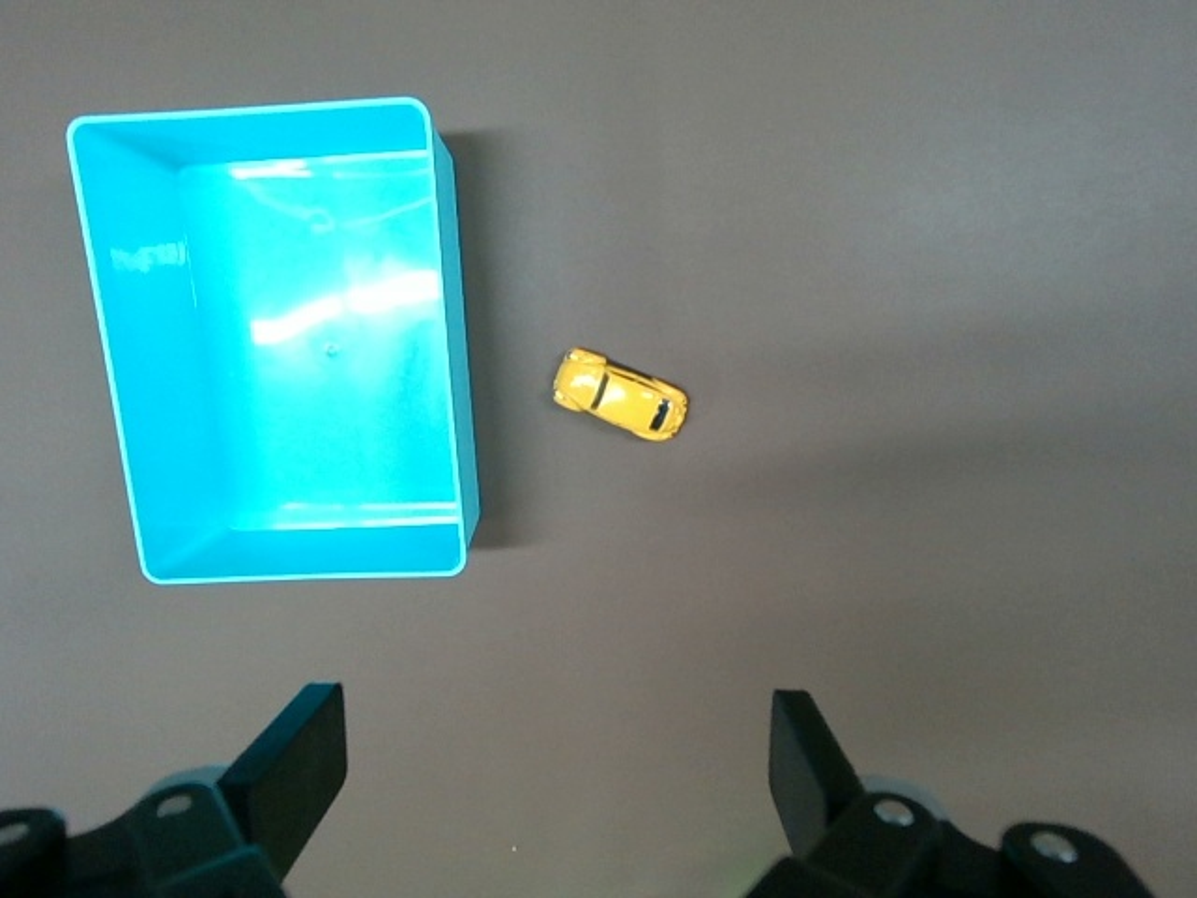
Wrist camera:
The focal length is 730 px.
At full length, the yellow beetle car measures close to 0.106 m.
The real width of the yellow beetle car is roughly 0.044 m.
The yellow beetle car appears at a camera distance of 0.562 m.
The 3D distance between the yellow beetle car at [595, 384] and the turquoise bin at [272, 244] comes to 0.281 m.
